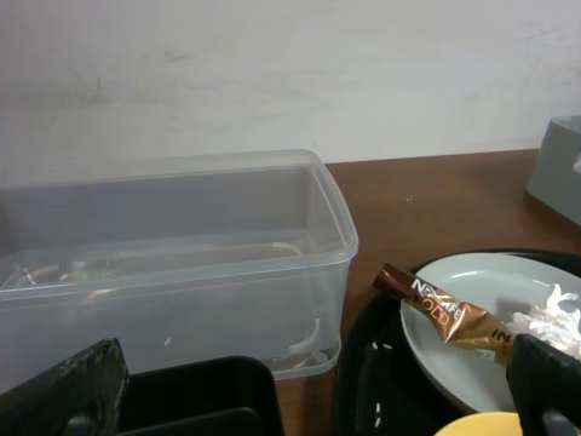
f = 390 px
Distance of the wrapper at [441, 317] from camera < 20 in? yes
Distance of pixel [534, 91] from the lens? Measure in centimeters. 62.3 cm
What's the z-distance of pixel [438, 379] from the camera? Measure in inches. 10.1 in
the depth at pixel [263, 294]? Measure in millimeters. 249 mm
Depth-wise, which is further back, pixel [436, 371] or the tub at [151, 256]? the tub at [151, 256]
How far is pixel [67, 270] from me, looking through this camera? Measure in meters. 0.407 m
